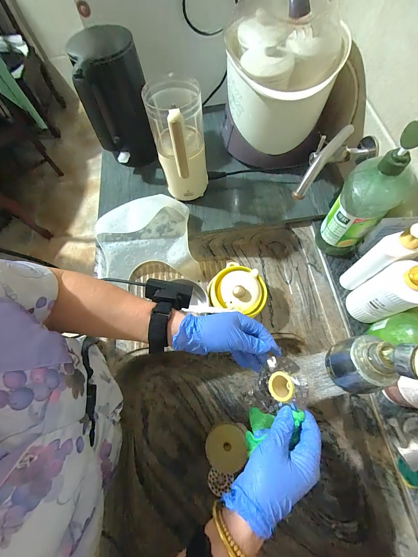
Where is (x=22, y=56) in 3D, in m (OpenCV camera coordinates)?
(-1.485, -1.772, 1.892)

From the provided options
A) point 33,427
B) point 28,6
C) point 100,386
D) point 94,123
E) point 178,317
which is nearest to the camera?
point 33,427

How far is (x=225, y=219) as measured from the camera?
23.83 inches

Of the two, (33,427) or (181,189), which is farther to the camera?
(181,189)

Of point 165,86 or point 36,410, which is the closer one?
point 36,410

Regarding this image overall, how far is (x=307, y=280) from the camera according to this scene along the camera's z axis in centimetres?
57.1

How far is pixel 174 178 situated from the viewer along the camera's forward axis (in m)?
0.564

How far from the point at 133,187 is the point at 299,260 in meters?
0.503

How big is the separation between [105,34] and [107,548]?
99.6cm

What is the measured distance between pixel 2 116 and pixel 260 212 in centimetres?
232.6

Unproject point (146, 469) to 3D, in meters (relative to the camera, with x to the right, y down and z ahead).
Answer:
(-0.149, 0.455, 0.566)

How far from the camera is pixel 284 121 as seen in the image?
22.66 inches

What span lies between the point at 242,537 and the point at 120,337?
0.806ft

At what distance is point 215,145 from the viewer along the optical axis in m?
0.726

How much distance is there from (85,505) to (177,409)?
424mm

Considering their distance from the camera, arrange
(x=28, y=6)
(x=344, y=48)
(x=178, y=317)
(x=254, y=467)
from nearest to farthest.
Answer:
(x=254, y=467), (x=178, y=317), (x=344, y=48), (x=28, y=6)

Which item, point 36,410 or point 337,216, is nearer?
point 36,410

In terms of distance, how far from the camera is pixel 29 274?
0.889 feet

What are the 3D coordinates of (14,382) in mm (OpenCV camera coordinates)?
(-152, 81, 185)

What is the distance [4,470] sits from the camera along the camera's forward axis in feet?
0.553

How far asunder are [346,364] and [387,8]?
2.124ft

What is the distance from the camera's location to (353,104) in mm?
529

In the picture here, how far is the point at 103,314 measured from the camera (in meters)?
0.310
